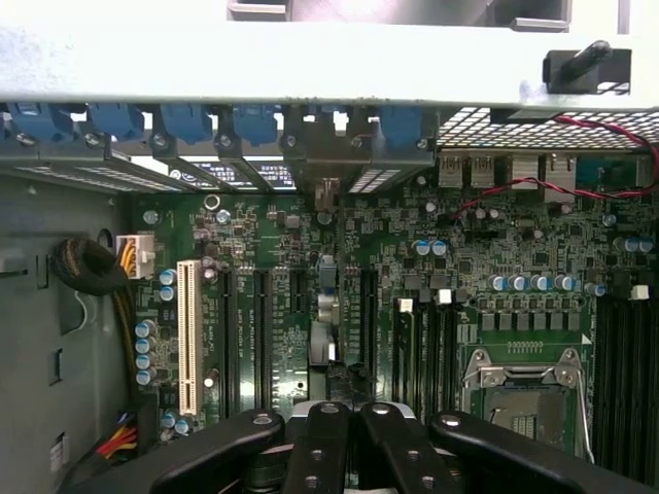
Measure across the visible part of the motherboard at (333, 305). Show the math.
Actual size ~ 27.4 cm
Opposite edges: (136, 298), (597, 316)
Size in the image = sqrt((597 - 136)**2 + (316 - 298)**2) = 461 px
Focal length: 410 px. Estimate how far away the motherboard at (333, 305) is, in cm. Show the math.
Depth = focal length * actual size / size in the image = 410 * 27.4 / 461 = 24.4 cm
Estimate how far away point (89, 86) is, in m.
0.083
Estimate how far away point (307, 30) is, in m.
0.084
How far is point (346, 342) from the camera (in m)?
0.237
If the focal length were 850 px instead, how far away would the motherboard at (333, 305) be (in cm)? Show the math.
Depth = focal length * actual size / size in the image = 850 * 27.4 / 461 = 50.5 cm
